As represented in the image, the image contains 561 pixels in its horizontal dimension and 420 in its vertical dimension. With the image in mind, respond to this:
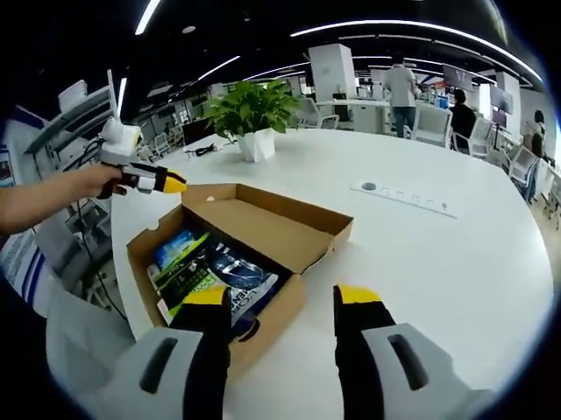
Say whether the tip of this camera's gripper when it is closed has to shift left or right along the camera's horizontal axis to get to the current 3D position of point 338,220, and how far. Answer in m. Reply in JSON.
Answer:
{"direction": "right", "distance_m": 0.086}

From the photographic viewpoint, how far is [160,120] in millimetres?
5216

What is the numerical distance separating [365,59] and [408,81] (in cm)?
484.8

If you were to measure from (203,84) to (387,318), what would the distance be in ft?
25.875

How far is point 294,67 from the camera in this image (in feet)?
16.910

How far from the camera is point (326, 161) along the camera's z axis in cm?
62.0

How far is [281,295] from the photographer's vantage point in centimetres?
16.1

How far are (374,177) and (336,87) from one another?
5.518m

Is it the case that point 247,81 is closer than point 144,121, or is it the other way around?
point 247,81

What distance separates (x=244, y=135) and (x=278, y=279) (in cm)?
58.4

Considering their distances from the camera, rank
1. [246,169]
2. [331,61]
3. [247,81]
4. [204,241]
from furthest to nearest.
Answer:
1. [331,61]
2. [246,169]
3. [247,81]
4. [204,241]

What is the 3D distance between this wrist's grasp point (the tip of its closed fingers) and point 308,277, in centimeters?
15.5

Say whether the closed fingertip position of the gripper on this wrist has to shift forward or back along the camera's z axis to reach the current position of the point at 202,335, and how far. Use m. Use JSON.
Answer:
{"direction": "back", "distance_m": 0.071}

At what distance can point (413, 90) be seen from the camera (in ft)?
5.125

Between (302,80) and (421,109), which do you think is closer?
(421,109)

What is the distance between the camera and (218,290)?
95mm

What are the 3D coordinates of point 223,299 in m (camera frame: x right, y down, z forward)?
(-0.032, 0.050, 0.087)

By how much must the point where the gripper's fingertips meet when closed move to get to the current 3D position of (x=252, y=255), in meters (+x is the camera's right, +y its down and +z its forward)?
(-0.046, 0.004, 0.092)

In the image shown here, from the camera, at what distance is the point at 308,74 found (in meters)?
5.038

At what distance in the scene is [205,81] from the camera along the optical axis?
5.444m

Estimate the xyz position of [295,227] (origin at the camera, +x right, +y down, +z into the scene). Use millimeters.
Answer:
(25, 35, 325)

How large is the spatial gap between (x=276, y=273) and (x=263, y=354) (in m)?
0.116

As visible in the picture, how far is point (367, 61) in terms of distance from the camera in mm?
4483

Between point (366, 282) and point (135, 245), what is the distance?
0.416 meters

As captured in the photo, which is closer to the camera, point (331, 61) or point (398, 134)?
point (398, 134)

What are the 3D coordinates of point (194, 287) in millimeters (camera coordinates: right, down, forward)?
(-106, 98, 192)

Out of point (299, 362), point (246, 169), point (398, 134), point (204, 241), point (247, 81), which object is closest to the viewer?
point (299, 362)
